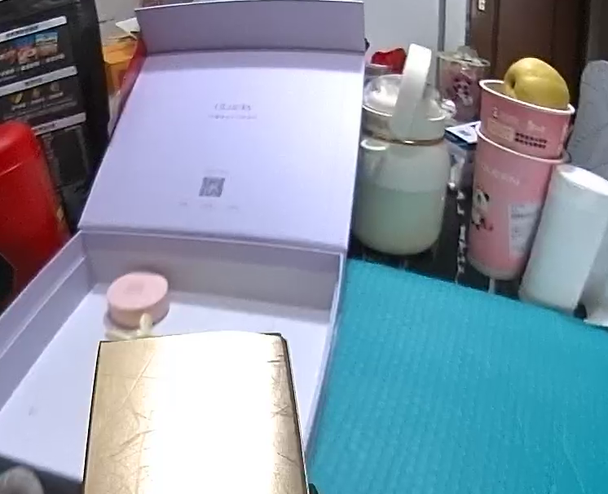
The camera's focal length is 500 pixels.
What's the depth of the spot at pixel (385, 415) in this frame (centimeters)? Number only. 31.0
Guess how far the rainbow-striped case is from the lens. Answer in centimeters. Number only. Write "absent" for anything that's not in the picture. absent
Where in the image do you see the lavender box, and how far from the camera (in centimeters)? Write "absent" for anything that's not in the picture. (2, 434), 27.2 centimeters
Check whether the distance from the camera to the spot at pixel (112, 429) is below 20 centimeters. Yes
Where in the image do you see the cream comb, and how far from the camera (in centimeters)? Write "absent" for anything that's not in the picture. absent
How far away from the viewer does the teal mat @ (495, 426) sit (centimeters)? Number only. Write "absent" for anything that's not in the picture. 30.2
